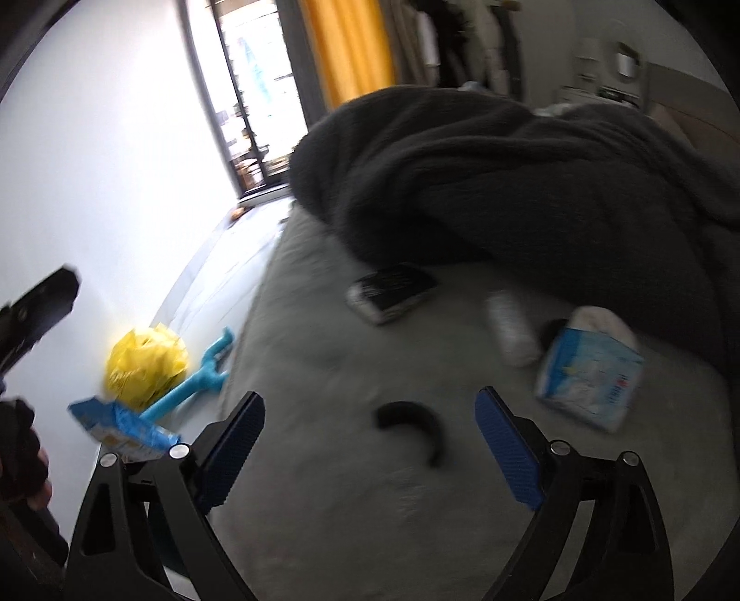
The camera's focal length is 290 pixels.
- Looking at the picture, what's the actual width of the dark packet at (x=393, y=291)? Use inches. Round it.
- approx. 3 inches
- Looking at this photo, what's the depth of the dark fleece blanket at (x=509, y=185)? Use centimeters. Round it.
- approx. 20 centimeters
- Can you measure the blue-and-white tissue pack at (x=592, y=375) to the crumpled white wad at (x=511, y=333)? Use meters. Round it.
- approx. 0.07 meters
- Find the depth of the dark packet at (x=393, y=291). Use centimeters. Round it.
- approx. 25 centimeters
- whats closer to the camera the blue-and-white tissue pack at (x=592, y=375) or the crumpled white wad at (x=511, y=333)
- the blue-and-white tissue pack
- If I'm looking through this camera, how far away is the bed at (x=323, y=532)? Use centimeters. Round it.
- approx. 13 centimeters
